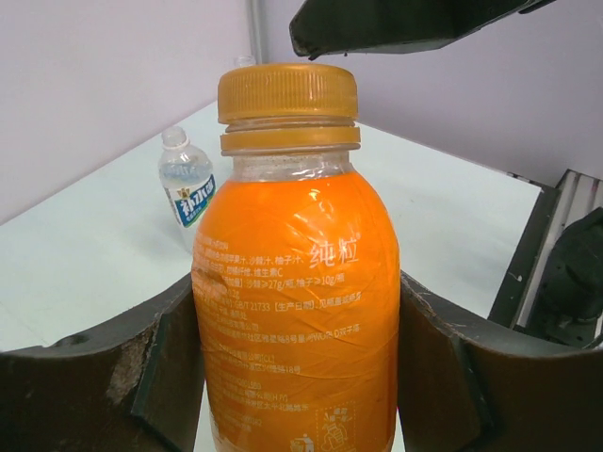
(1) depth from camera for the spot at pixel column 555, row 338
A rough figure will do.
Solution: Approximately 44 centimeters.
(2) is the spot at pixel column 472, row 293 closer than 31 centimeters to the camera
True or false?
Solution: False
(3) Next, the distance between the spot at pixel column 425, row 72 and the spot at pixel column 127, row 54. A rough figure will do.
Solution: Somewhere around 56 centimeters.
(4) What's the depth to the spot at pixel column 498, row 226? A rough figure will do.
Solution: Maybe 59 centimeters.
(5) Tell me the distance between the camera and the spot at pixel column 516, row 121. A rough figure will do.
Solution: It's about 67 centimeters away.
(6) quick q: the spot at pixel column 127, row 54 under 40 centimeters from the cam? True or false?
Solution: False
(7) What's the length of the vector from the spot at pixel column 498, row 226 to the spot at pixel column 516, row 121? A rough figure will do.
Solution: I get 23 centimeters.
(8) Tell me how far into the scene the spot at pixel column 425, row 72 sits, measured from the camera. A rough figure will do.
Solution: 72 centimeters or so.
